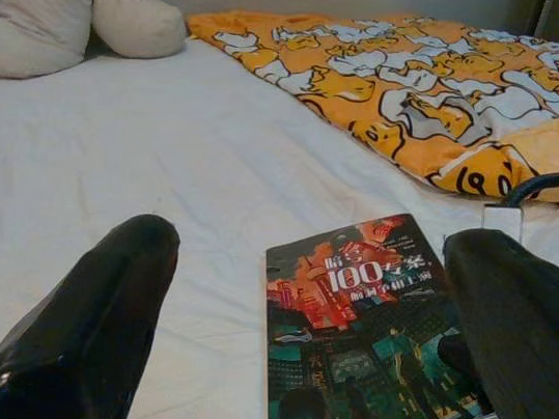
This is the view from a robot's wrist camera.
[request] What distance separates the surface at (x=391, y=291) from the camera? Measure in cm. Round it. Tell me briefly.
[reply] About 33 cm.
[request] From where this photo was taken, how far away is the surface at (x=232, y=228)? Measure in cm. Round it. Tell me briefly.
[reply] 43 cm or so.
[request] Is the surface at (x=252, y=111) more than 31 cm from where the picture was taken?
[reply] yep
